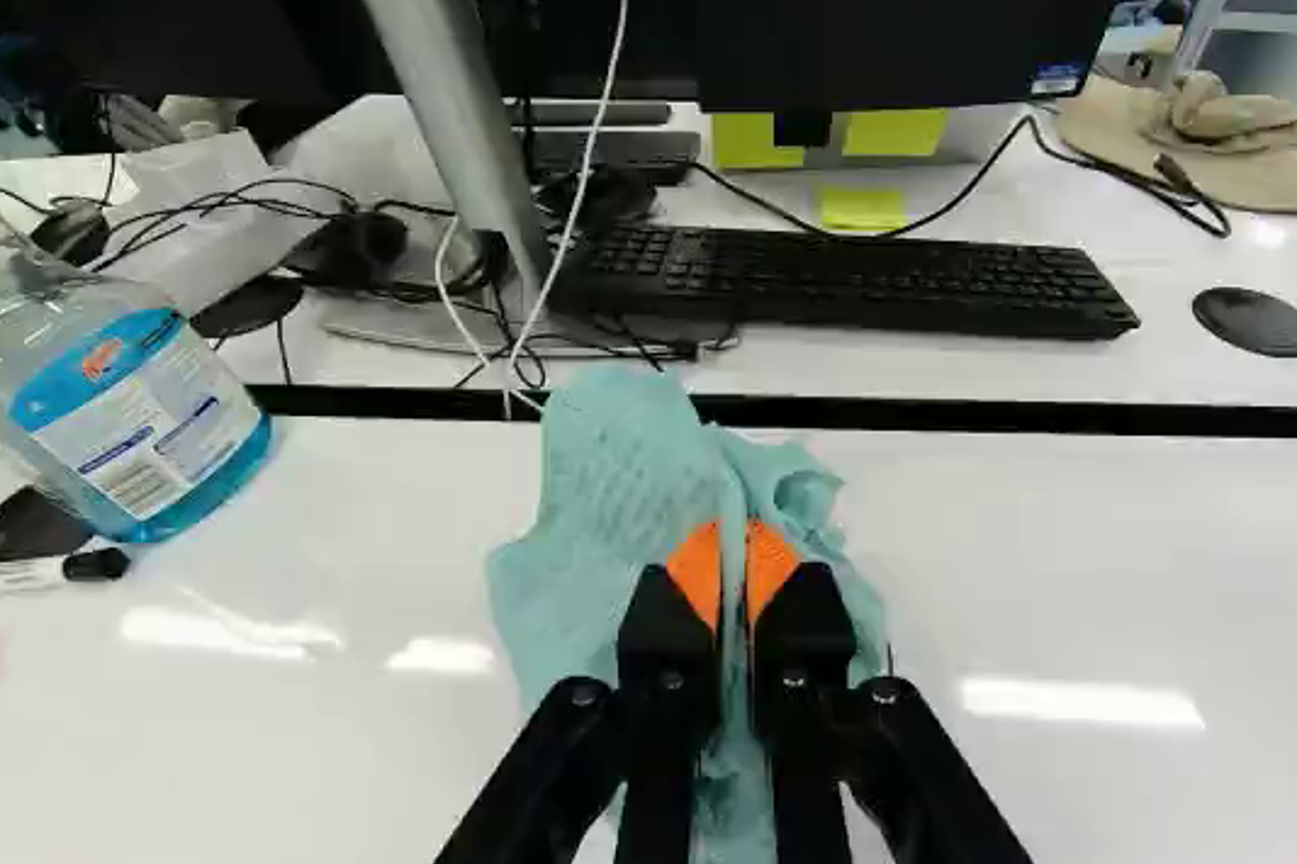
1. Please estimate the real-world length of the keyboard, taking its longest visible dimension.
42.7 cm
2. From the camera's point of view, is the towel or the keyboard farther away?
The keyboard
